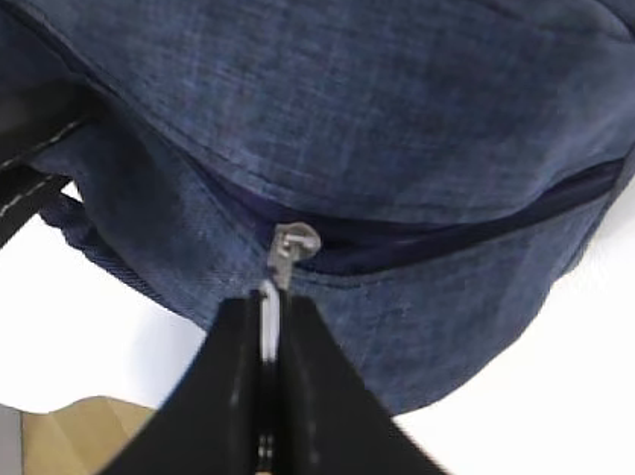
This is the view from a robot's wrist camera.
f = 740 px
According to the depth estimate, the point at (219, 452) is 0.077 m from the camera.
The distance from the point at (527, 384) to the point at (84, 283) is 0.255 m.
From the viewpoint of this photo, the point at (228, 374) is 0.093 m away.
